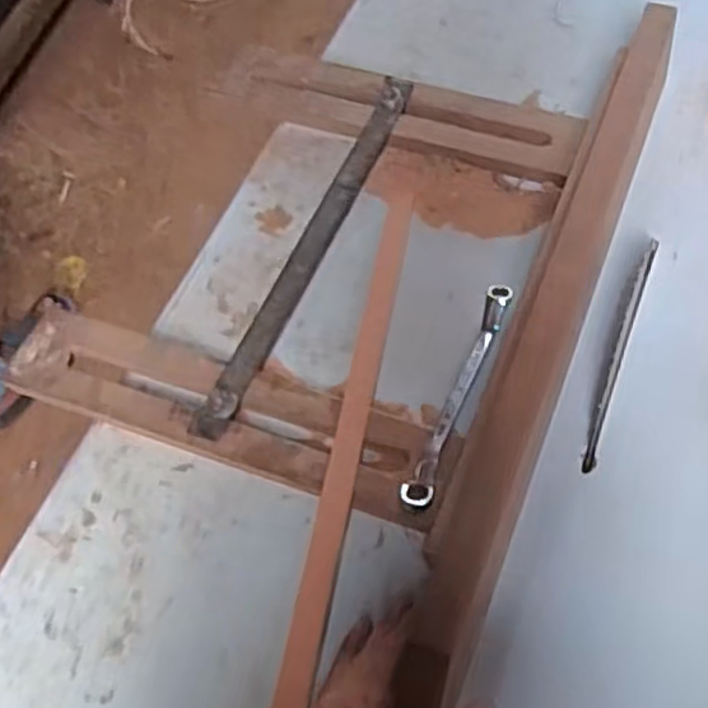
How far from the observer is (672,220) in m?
0.731

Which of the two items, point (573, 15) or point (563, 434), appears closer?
point (563, 434)

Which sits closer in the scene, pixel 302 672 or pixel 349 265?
pixel 302 672

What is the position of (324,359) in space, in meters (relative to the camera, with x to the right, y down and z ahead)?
(-0.022, 0.003, 0.727)

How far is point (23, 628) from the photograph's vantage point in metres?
0.673

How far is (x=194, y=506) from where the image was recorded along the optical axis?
0.697 m

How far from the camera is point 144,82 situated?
6.548 ft

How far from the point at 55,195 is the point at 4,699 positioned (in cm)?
146.2

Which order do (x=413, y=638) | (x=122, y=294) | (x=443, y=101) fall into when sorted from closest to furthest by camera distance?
(x=413, y=638) < (x=443, y=101) < (x=122, y=294)

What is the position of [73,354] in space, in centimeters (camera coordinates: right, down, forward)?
(-23.1, -0.2, 76.5)

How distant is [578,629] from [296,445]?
0.832 feet

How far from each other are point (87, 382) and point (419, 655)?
0.367 meters

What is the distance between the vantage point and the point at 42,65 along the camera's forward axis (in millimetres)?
1965

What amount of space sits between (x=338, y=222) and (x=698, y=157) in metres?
0.348

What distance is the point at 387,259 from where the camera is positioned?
2.503 feet

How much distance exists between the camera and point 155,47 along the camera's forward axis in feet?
6.638

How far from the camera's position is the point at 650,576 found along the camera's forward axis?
1.940 feet

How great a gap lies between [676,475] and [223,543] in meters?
0.349

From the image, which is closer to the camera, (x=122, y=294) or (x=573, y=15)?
(x=573, y=15)

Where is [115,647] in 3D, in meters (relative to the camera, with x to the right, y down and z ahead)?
(-0.165, 0.208, 0.656)

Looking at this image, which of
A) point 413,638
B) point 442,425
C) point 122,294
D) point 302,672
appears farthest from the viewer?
point 122,294

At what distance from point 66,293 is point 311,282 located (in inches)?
47.89

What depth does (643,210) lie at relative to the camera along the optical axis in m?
0.742
